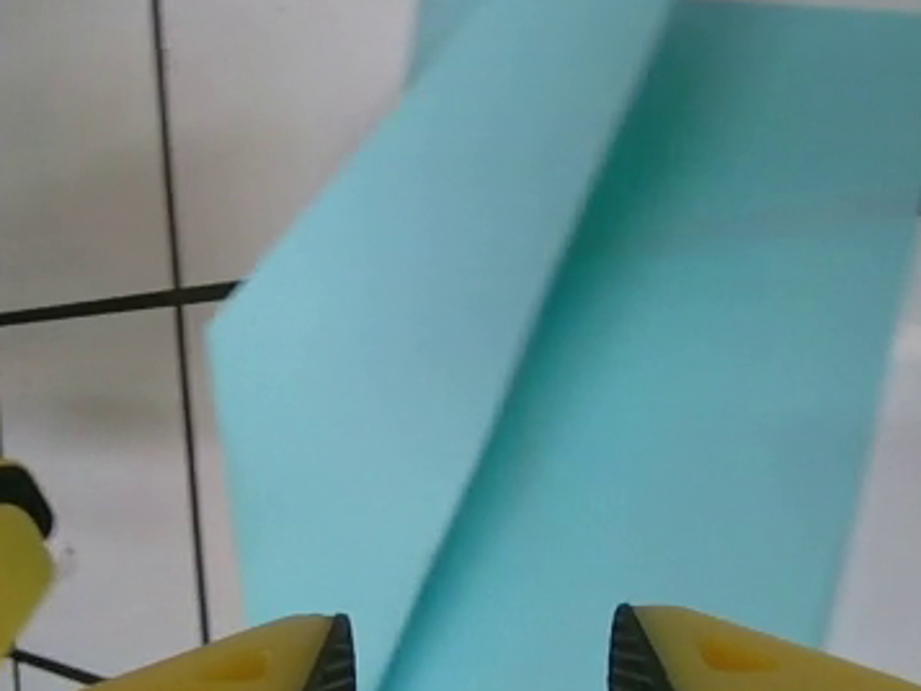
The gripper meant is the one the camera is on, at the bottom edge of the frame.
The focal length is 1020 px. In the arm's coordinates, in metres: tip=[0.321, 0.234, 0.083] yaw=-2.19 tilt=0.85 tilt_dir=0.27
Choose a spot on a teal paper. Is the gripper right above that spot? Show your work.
Teal paper: at (527, 398)
Spot straight below the gripper: (804, 533)
Gap right in the image ≈ -0.049 m
Gap up in the image ≈ 0.018 m
Image right, in the arm's axes = (cos(yaw), sin(yaw)) = (cos(-2.19), sin(-2.19)) = (-0.580, -0.814)
Image up, in the arm's axes = (-sin(yaw), cos(yaw)) = (0.814, -0.580)
Move = gap right · image right + gap up · image up = -0.049 · (-0.580, -0.814) + 0.018 · (0.814, -0.580) = (0.043, 0.029) m
Goal = tip + move = (0.321, 0.234) + (0.043, 0.029) = (0.364, 0.263) m
Length of the move = √(0.043² + 0.029²) = 0.052 m
Lined up (within 0.02 m)? 0.052 ≥ 0.02, so no
